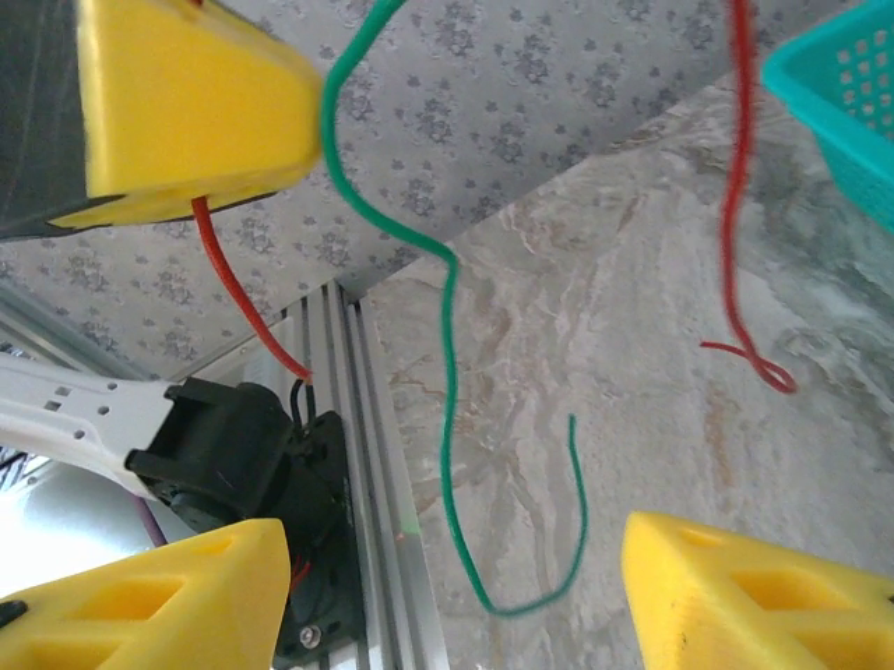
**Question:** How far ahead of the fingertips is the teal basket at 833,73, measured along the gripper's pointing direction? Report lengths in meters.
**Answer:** 0.32 m.

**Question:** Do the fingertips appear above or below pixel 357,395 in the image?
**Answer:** Below.

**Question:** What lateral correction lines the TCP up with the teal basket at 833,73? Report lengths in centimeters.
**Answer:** 25 cm right.

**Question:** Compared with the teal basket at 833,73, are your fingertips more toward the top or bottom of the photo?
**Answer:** Bottom.

